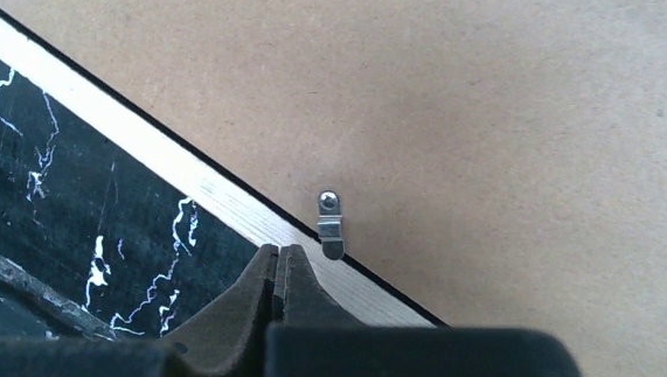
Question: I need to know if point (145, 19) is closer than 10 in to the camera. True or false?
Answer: True.

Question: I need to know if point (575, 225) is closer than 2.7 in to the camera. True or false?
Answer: False.

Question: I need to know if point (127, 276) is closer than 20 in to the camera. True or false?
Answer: True.

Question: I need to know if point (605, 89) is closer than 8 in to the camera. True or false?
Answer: True.

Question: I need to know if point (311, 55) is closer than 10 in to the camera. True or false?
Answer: True.

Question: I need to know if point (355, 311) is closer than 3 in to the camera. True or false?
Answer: False.

